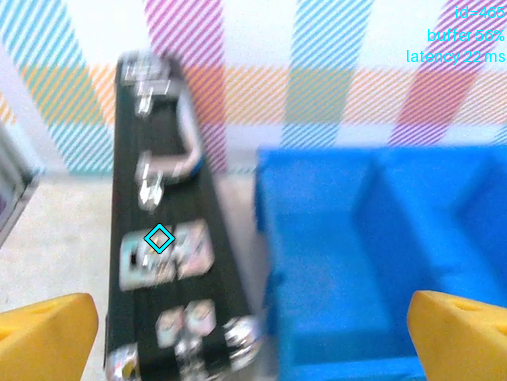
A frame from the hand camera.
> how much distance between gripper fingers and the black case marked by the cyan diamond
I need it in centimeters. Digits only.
7.6
